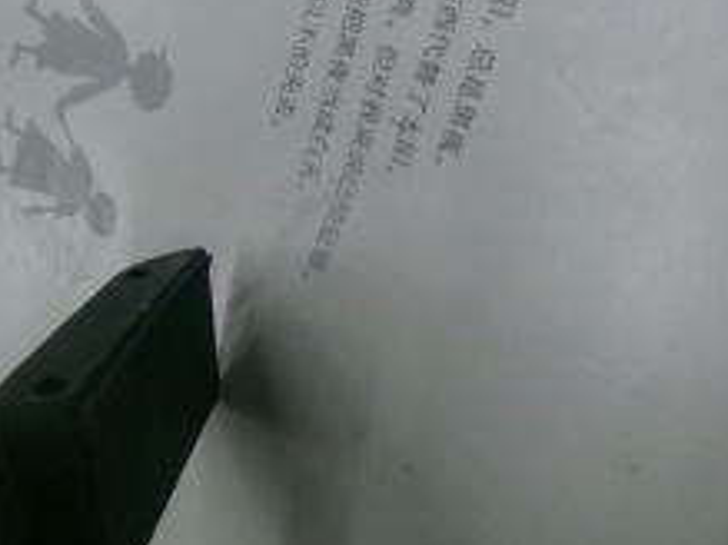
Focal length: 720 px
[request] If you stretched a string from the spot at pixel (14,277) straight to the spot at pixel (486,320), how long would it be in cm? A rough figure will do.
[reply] 9
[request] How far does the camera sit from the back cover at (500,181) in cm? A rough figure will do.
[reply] 8
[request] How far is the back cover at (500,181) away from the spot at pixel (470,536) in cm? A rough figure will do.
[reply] 4
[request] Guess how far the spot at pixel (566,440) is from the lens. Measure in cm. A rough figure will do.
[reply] 7
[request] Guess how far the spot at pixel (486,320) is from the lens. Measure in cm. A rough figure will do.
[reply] 8
